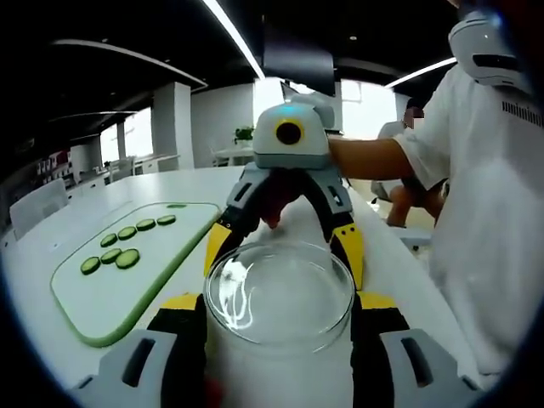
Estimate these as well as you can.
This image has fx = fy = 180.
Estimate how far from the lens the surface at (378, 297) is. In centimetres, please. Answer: 8.6cm
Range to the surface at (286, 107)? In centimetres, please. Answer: 15.1cm
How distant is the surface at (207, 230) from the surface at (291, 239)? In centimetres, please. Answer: 11.2cm
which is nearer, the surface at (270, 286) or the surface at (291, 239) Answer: the surface at (270, 286)
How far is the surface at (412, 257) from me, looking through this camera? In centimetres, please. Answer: 14.9cm
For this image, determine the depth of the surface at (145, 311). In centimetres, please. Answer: 9.5cm
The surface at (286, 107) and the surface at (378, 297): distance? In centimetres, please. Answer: 17.1cm
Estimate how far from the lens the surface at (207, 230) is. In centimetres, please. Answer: 22.8cm
